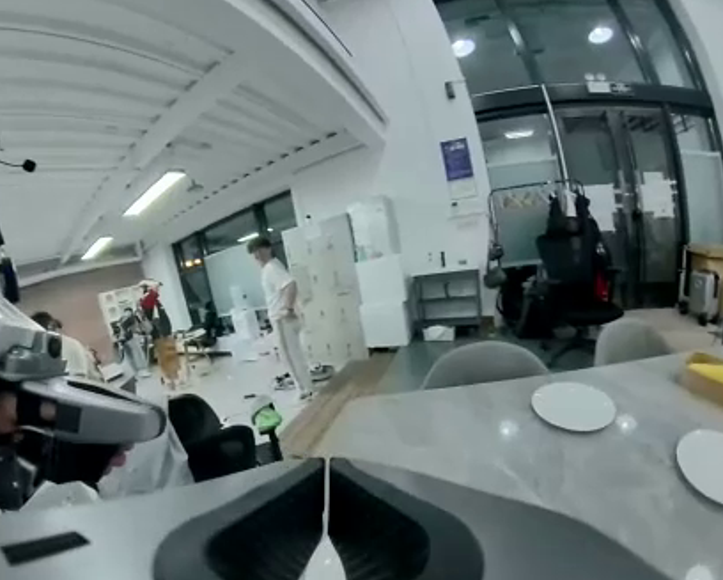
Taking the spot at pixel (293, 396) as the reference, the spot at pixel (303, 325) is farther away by 86 centimeters.
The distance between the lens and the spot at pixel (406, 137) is 301 centimeters.
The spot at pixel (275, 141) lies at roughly 299 centimeters from the camera.
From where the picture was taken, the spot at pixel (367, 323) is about 307 centimeters away.
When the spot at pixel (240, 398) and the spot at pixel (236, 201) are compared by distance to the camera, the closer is the spot at pixel (240, 398).
